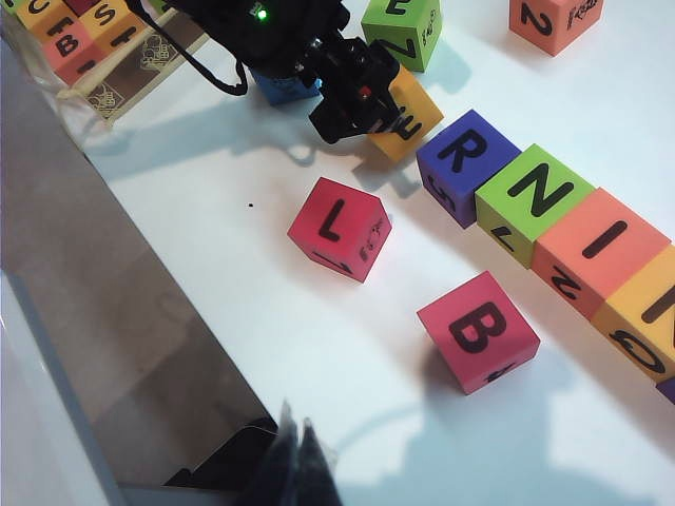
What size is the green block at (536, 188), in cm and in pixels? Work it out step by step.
Physical size ≈ 6.3 cm
Edges: (495, 238), (559, 161)
Apparent size = √((559 − 495)² + (238 − 161)²) = 100 px
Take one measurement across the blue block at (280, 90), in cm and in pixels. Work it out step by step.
Physical size ≈ 5.2 cm
Edges: (259, 87), (316, 95)
Apparent size = √((316 − 259)² + (95 − 87)²) = 58 px
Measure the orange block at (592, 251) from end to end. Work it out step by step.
Physical size ≈ 6.4 cm
Edges: (554, 288), (633, 213)
Apparent size = √((633 − 554)² + (288 − 213)²) = 109 px
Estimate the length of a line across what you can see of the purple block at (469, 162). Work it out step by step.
Physical size ≈ 6.3 cm
Edges: (435, 197), (499, 133)
Apparent size = √((499 − 435)² + (197 − 133)²) = 91 px
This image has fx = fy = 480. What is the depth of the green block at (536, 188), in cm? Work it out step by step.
Depth = focal length × physical size / apparent size = 480 × 6.3 / 100 = 30.2 cm
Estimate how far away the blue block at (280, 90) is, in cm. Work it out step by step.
Depth = focal length × physical size / apparent size = 480 × 5.2 / 58 = 43.0 cm
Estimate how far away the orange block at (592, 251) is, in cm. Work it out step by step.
Depth = focal length × physical size / apparent size = 480 × 6.4 / 109 = 28.2 cm
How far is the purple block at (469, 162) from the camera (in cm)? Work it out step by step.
Depth = focal length × physical size / apparent size = 480 × 6.3 / 91 = 33.2 cm
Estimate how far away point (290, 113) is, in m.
0.448
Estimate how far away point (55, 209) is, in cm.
161.1
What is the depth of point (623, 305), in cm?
26.3
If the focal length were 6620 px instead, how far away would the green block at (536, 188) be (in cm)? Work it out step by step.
Depth = focal length × physical size / apparent size = 6620 × 6.3 / 100 = 417.1 cm
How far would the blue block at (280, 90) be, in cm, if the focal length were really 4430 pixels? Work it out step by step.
Depth = focal length × physical size / apparent size = 4430 × 5.2 / 58 = 397.2 cm
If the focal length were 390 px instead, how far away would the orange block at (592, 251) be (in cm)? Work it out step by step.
Depth = focal length × physical size / apparent size = 390 × 6.4 / 109 = 22.9 cm
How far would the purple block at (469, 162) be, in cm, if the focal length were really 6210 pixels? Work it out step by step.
Depth = focal length × physical size / apparent size = 6210 × 6.3 / 91 = 429.9 cm
